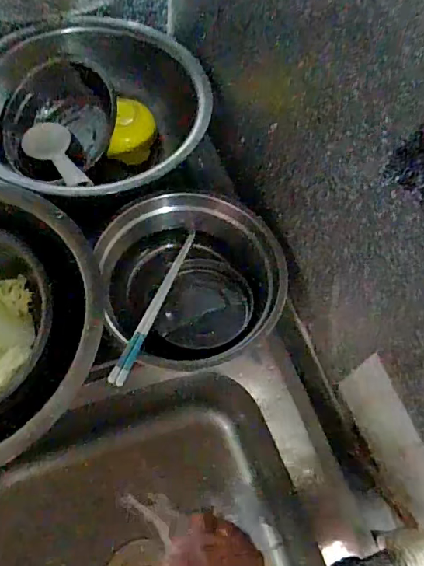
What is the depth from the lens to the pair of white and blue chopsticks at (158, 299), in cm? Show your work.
Edge pixels: (189, 232), (113, 386)
True size across the line of sight: about 19.6 cm
Size in the image = sqrt((189 - 113)^2 + (386 - 232)^2) = 172 px
Focal length: about 450 px
Depth = focal length * true size / size in the image = 450 * 19.6 / 172 = 51.3 cm
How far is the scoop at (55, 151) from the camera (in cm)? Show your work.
Edge pixels: (25, 132), (93, 185)
True size across the line of sight: about 11.8 cm
Size in the image = sqrt((93 - 25)^2 + (185 - 132)^2) = 86 px
Depth = focal length * true size / size in the image = 450 * 11.8 / 86 = 61.7 cm
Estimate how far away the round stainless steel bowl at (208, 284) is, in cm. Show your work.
Edge pixels: (102, 280), (289, 280)
True size across the line of sight: about 22.2 cm
Size in the image = 289 - 102 = 187 px
Depth = focal length * true size / size in the image = 450 * 22.2 / 187 = 53.4 cm
